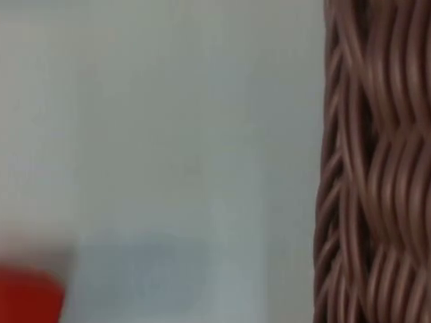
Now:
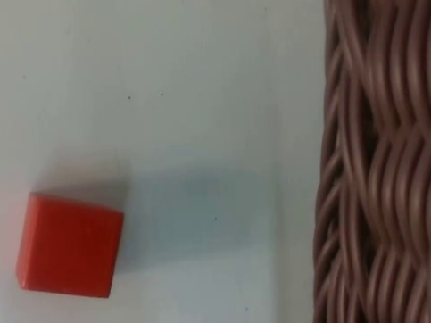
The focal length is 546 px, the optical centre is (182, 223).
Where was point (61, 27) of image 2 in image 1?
[10, 100]
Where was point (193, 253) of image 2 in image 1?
[134, 318]
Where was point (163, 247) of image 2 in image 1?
[105, 313]
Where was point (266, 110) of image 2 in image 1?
[210, 180]
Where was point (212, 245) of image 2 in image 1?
[154, 310]
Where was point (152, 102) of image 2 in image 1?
[99, 172]
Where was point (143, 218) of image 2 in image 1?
[86, 284]
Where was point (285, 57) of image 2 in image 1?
[230, 131]
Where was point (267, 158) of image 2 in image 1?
[210, 226]
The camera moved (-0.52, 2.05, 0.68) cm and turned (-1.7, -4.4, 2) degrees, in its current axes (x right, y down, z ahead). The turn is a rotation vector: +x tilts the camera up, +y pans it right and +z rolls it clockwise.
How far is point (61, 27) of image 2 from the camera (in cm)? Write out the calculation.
Match in image 1: (10, 100)
Lens distortion: small
With the camera's turn undone = (10, 100) rotated by (1.7, 4.4, -2) degrees = (50, 91)
Shift in y = 91 - 27 = 64 px
Pixels from centre = 91 - 223 = -132 px
Depth = (focal length * move down - pixels from centre * move ahead) / shift = (546 * 2.05 - (-132) * 0.68) / 64 = (1119.3 - (-89.76)) / 64 = 1209.06 / 64 = 18.9 cm
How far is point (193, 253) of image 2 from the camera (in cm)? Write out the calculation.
Match in image 1: (134, 318)
Lens distortion: small
With the camera's turn undone = (134, 318) rotated by (1.7, 4.4, -2) degrees = (179, 302)
Shift in y = 302 - 253 = 49 px
Pixels from centre = 302 - 223 = 79 px
Depth = (focal length * move down - pixels from centre * move ahead) / shift = (546 * 2.05 - 79 * 0.68) / 49 = (1119.3 - 53.72) / 49 = 1065.58 / 49 = 21.7 cm
